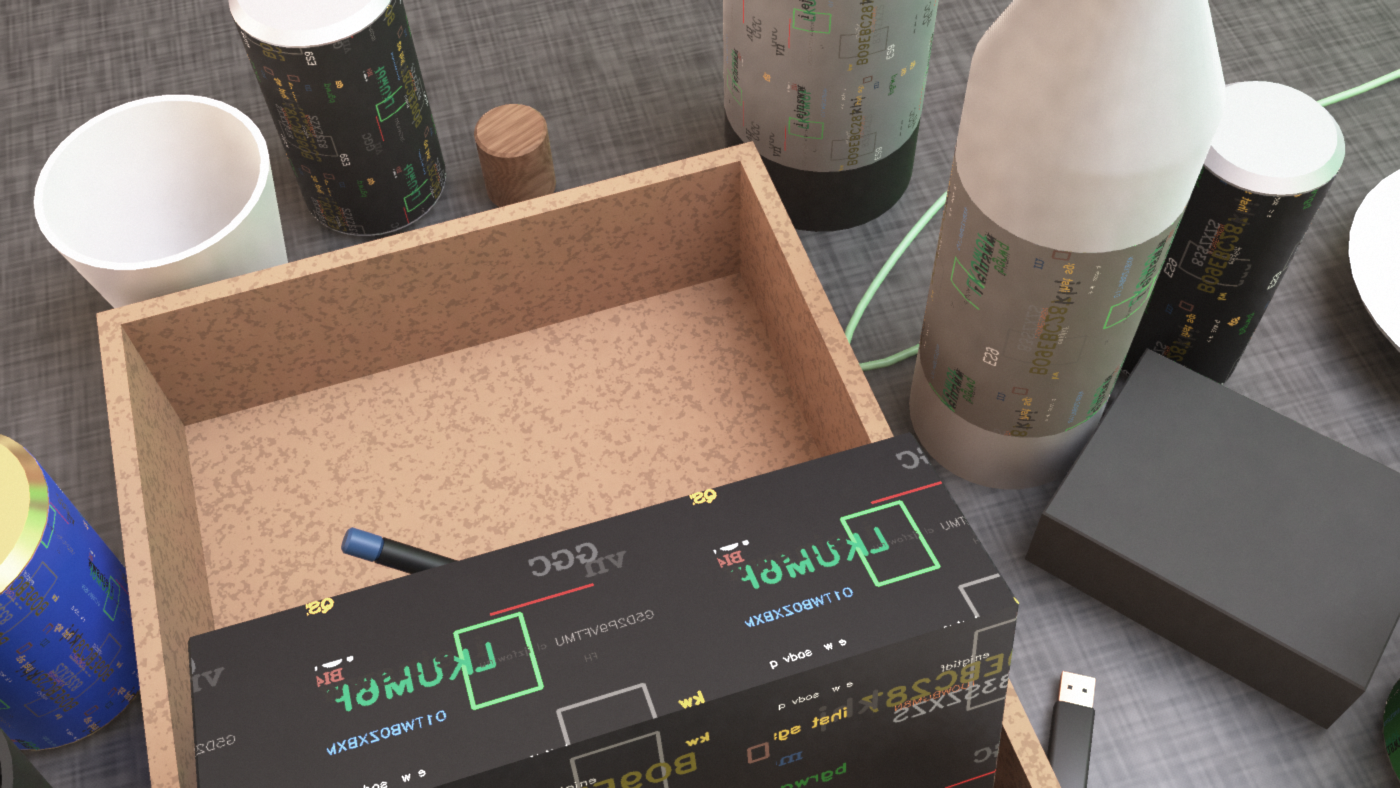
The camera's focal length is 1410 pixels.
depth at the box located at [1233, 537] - 506mm
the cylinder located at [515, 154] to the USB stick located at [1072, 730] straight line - 330mm
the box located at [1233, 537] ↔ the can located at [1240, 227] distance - 110mm
